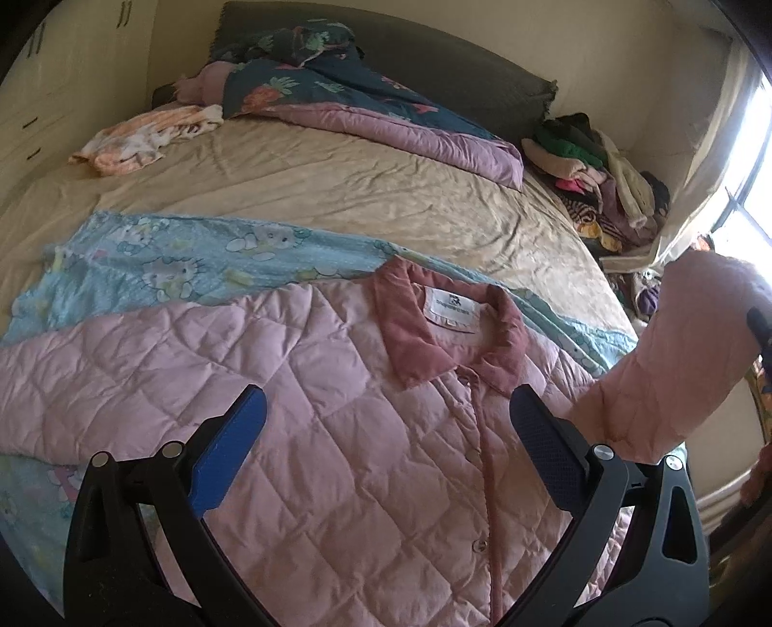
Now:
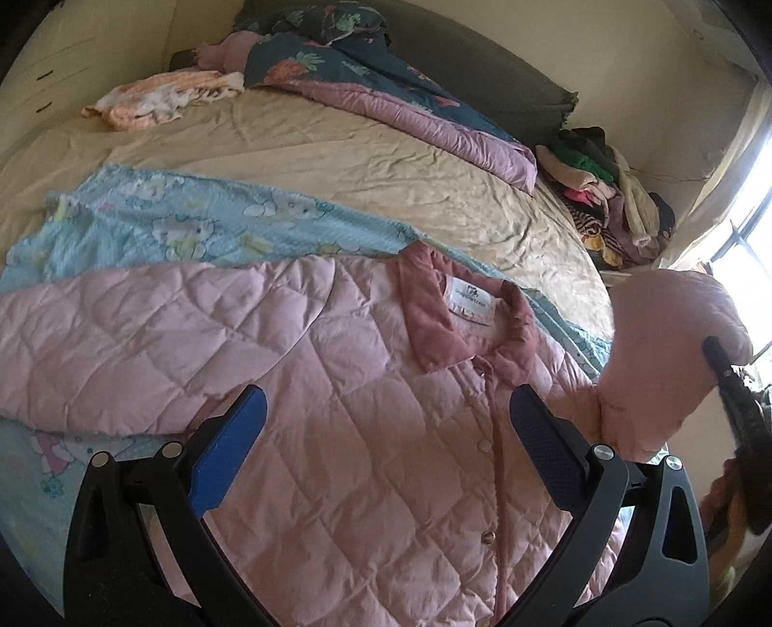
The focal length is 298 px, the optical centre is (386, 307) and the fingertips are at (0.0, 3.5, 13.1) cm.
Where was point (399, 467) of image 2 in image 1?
[382, 482]
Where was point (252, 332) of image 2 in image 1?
[234, 364]
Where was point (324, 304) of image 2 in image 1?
[302, 331]
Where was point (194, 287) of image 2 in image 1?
[181, 327]
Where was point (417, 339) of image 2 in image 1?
[396, 356]
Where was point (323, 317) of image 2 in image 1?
[302, 343]
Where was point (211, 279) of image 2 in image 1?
[196, 318]
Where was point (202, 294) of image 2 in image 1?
[189, 332]
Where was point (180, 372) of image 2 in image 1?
[172, 405]
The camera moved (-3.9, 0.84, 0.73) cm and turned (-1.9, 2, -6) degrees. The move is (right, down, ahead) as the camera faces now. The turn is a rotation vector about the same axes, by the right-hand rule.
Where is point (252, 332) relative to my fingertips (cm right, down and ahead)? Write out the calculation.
Same point in image 1: (234, 364)
Lens distortion: too large to triangulate
Estimated depth ≈ 24.4 cm
Right of the camera ≈ -11.8 cm
Down from the camera ≈ 2.2 cm
Offset = (right, down, depth) - fingertips = (-11.8, 2.2, 24.4) - (0.0, 3.5, 13.1) = (-11.8, -1.3, 11.3) cm
Between the fingers? no
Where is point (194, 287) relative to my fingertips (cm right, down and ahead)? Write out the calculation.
Same point in image 1: (181, 327)
Lens distortion: too large to triangulate
Estimated depth ≈ 24.1 cm
Right of the camera ≈ -18.2 cm
Down from the camera ≈ -1.8 cm
Offset = (right, down, depth) - fingertips = (-18.2, -1.8, 24.1) - (0.0, 3.5, 13.1) = (-18.2, -5.3, 11.0) cm
Between the fingers? no
